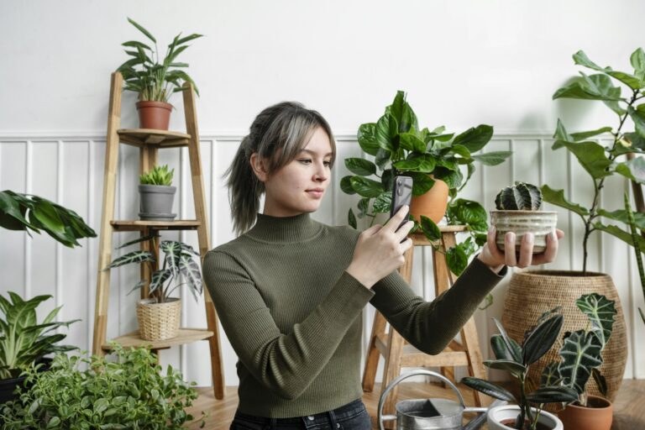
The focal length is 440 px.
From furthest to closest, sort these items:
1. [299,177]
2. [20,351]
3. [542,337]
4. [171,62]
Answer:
[171,62]
[20,351]
[299,177]
[542,337]

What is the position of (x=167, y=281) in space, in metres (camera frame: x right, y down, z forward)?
(-0.74, 0.32, 2.11)

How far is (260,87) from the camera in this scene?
2.15m

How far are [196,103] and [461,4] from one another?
139 cm

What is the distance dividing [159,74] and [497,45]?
163cm

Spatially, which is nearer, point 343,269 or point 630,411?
point 343,269

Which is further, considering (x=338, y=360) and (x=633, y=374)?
(x=633, y=374)

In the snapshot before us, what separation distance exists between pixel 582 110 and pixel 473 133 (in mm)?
838

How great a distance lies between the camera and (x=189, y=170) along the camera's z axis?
2129 mm

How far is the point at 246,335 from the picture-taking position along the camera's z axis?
2.89 feet

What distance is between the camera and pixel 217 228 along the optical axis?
2.12 metres

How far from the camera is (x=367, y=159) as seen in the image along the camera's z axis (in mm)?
2139

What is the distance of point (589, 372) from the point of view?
41.7 inches

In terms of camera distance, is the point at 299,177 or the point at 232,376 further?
the point at 232,376

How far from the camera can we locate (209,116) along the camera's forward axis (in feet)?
7.01

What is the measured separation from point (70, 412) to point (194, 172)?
1099 millimetres

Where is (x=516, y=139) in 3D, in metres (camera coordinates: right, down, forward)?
(0.96, -0.37, 2.19)

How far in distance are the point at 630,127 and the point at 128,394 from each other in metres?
2.46

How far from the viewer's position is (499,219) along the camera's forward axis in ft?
2.50

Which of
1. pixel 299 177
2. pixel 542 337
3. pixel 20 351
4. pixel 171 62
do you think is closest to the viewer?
pixel 542 337

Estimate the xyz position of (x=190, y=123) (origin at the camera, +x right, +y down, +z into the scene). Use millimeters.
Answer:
(-592, -411, 1974)

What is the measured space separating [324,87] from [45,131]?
52.8 inches

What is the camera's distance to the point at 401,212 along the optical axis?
813 millimetres
